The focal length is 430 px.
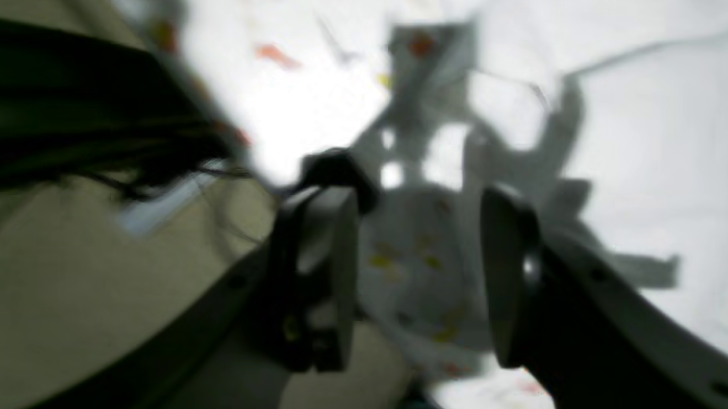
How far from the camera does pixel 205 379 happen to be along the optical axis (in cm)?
6.4

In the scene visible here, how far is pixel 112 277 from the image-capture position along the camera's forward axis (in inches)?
35.12

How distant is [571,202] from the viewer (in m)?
0.202

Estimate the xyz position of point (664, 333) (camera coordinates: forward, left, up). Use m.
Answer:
(0.058, -0.044, -0.019)

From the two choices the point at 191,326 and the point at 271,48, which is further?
the point at 271,48

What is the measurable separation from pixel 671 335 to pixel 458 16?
0.158 meters

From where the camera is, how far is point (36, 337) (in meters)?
0.909

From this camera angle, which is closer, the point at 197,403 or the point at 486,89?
the point at 197,403

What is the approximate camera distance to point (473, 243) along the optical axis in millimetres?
201

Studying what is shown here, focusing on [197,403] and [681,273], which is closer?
[197,403]

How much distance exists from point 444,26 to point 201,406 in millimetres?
167

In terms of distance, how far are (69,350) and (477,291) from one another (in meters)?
0.988

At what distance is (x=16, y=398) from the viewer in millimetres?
932

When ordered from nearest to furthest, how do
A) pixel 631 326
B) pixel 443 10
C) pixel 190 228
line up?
pixel 631 326
pixel 443 10
pixel 190 228

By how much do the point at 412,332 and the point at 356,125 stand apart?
0.101 meters

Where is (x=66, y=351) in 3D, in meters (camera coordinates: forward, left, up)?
(0.917, 0.588, -0.296)

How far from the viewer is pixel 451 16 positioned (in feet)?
0.593

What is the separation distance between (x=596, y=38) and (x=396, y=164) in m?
0.105

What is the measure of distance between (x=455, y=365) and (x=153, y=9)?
20.3 centimetres

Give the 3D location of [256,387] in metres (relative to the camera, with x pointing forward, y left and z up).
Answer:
(0.079, 0.019, -0.033)

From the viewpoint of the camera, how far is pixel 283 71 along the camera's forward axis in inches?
7.20

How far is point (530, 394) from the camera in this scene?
22.2 centimetres

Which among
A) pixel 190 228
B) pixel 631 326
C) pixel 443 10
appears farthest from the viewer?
pixel 190 228
